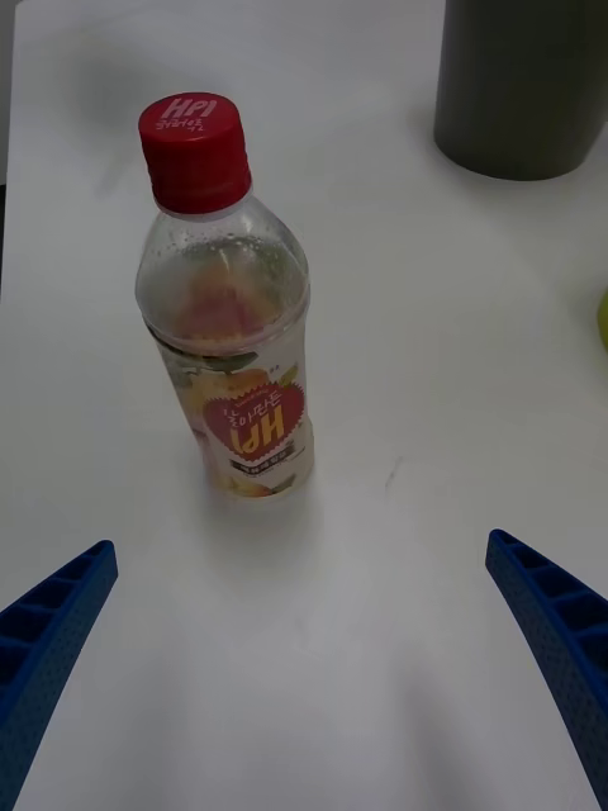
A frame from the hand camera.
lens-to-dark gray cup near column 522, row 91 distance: 15.8 inches.
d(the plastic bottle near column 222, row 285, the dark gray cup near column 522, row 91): 15.1 inches.
